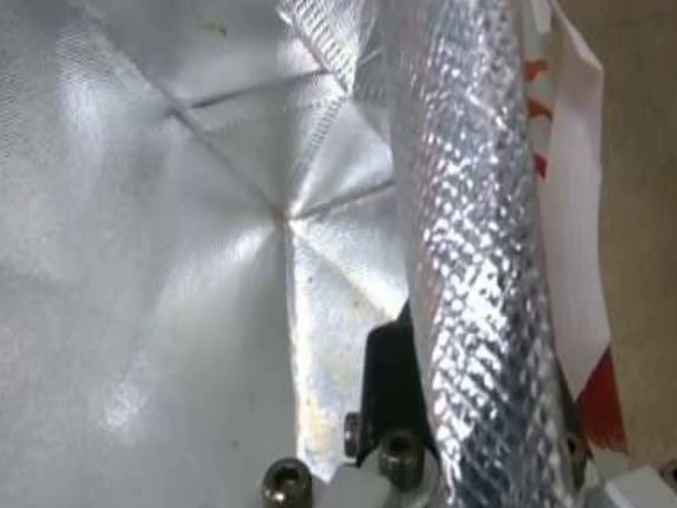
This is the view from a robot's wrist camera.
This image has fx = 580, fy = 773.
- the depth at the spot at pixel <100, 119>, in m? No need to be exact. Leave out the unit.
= 0.24
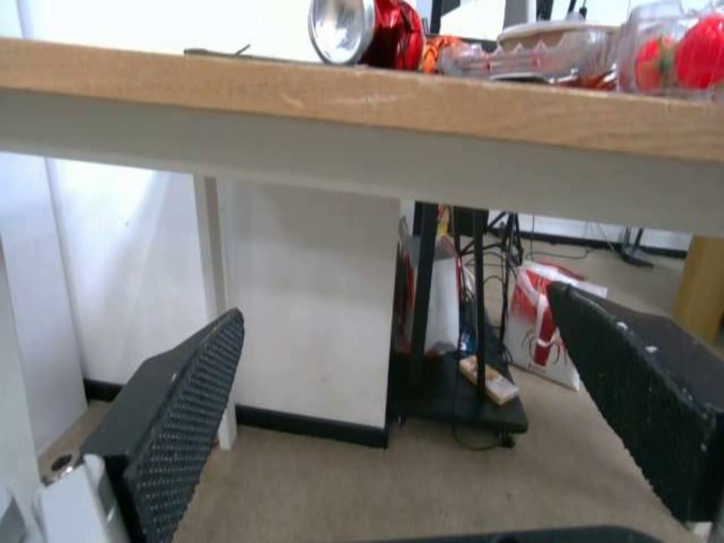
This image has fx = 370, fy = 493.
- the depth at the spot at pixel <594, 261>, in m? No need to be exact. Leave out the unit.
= 2.59
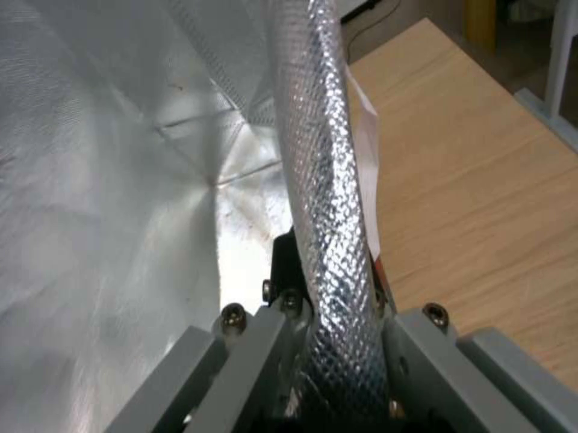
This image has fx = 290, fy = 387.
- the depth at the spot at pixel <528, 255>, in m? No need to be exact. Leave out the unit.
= 0.29
